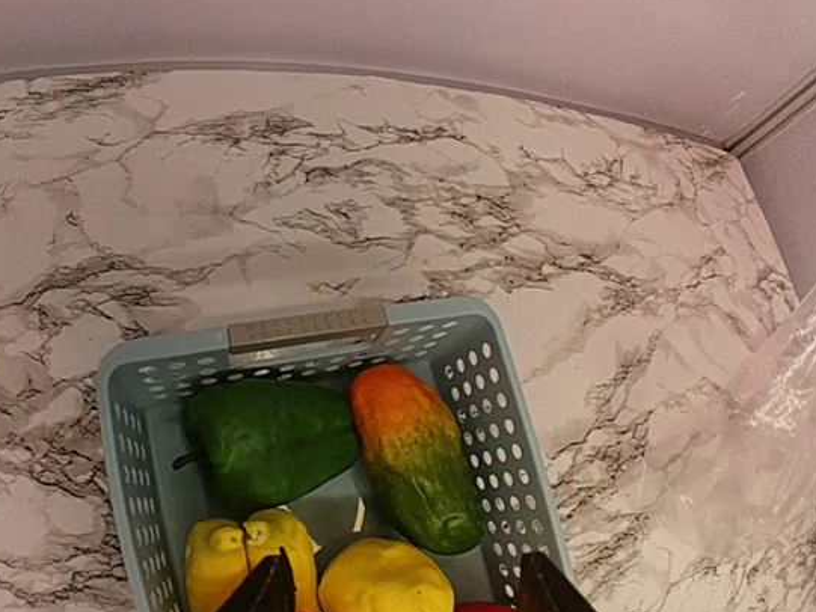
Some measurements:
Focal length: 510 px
Grasp planning: width of the orange-green fruit near (418, 471) in centimeters?
Answer: In reality, the orange-green fruit near (418, 471) is 5.3 centimetres wide.
whats closer to the camera the orange-green fruit near (418, 471) or the yellow lemon-like fruit near (385, 594)
Answer: Measured from the camera, the closer of the orange-green fruit near (418, 471) and the yellow lemon-like fruit near (385, 594) is the yellow lemon-like fruit.
